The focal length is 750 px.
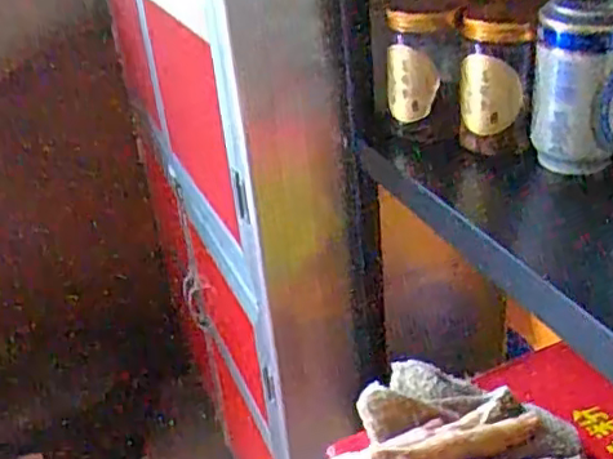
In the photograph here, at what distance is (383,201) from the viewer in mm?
666

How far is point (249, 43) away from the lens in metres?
0.695

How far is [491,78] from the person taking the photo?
0.546 meters

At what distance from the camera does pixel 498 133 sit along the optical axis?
569 millimetres

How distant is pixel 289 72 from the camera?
70.2 centimetres

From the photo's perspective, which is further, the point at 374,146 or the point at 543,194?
the point at 374,146

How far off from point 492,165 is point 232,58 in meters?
0.281

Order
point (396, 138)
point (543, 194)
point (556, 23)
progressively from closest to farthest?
1. point (556, 23)
2. point (543, 194)
3. point (396, 138)

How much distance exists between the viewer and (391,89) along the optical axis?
598 millimetres

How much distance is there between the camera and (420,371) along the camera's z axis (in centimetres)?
44.7

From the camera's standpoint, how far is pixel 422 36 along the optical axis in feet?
1.903

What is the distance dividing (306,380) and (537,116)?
0.417 metres

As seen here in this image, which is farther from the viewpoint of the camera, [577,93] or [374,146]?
[374,146]

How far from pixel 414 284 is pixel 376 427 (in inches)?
13.85

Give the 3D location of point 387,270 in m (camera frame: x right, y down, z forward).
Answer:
(0.081, 0.041, 0.735)

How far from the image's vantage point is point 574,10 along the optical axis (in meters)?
0.481

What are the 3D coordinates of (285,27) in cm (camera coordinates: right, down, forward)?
(-1.7, -17.3, 65.6)

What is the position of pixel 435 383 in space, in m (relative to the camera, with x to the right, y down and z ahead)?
(0.077, 0.092, 0.437)

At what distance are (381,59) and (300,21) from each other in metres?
0.079

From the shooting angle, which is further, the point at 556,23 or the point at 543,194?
the point at 543,194

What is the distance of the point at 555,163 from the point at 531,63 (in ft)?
0.239

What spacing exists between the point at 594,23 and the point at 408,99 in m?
0.155

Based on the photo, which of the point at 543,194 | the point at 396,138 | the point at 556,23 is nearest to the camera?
the point at 556,23
